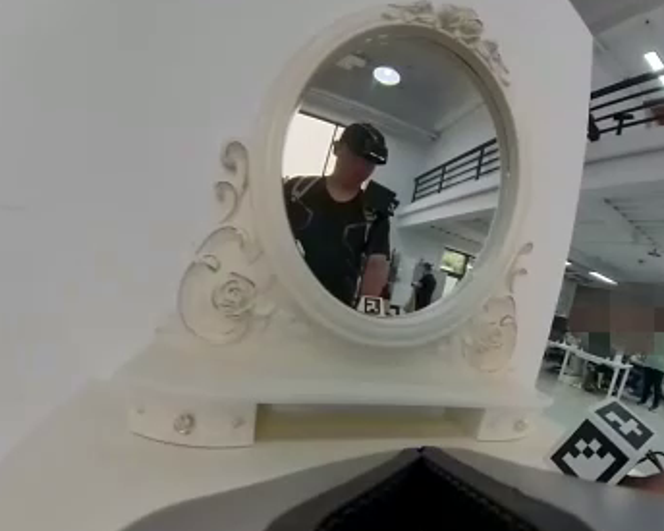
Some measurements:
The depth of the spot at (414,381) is 49 centimetres.
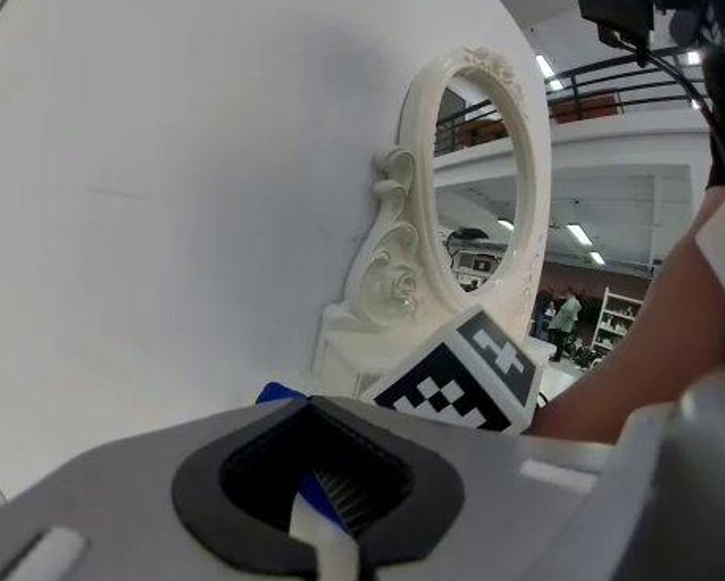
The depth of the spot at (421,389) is 12 centimetres.
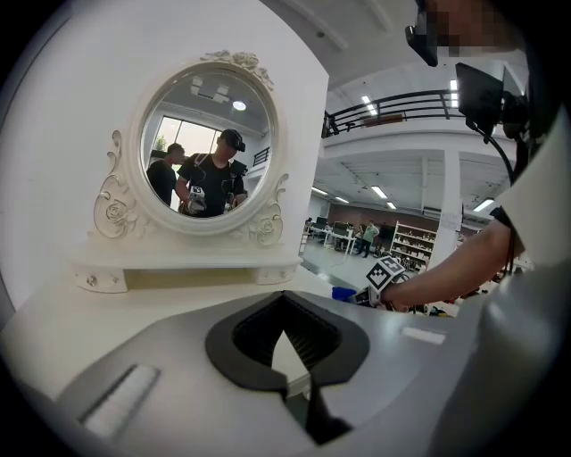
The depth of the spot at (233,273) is 47 centimetres.
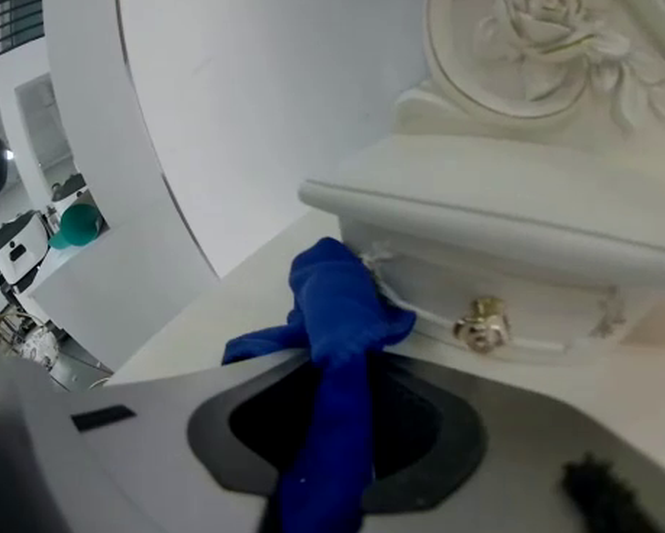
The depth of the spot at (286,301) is 17 centimetres.
